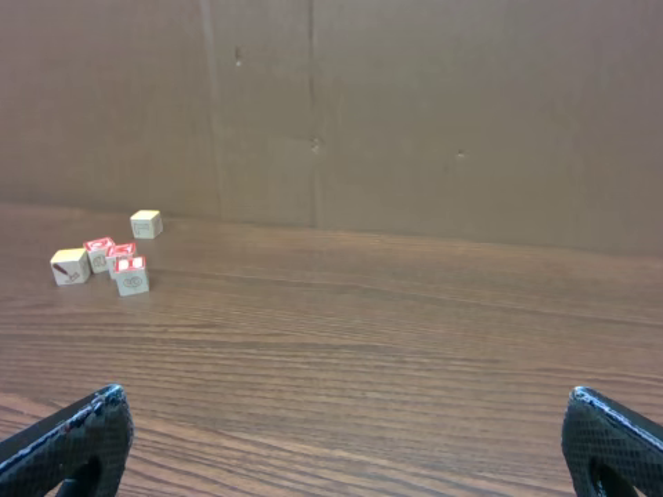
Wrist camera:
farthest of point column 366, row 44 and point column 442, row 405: Point column 366, row 44
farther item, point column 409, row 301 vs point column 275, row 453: Point column 409, row 301
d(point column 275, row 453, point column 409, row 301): 221 mm
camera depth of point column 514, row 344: 401 mm
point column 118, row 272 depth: 478 mm
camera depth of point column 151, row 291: 496 mm
